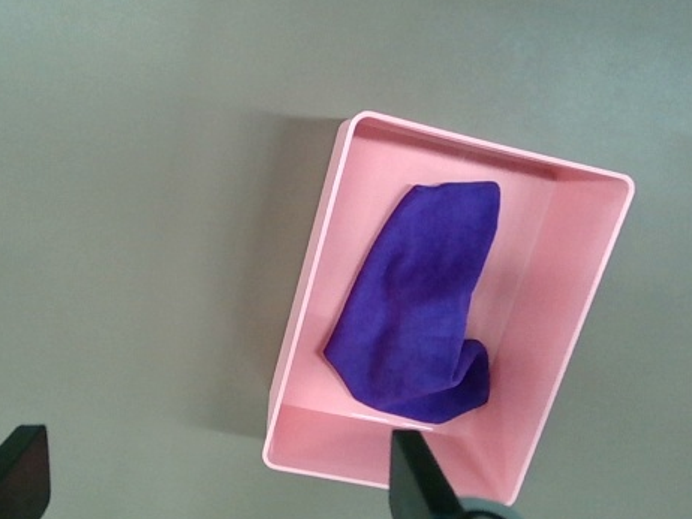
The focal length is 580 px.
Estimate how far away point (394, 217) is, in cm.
56.1
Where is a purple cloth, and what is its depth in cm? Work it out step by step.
Pixel: (399, 349)
Edge pixels: (404, 415), (416, 186)
Apparent span = √((416 − 404)² + (415 − 186)²) = 229 px
Actual span ≈ 24.0 cm
Distance = focal length × actual span / apparent span = 580 × 24.0 / 229 = 60.8 cm
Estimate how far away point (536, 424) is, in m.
0.514
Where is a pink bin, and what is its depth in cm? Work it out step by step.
Pixel: (562, 207)
Edge pixels: (300, 282), (569, 353)
Apparent span = √((569 − 300)² + (353 − 282)²) = 278 px
Actual span ≈ 24.1 cm
Distance = focal length × actual span / apparent span = 580 × 24.1 / 278 = 50.3 cm
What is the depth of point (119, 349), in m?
0.587
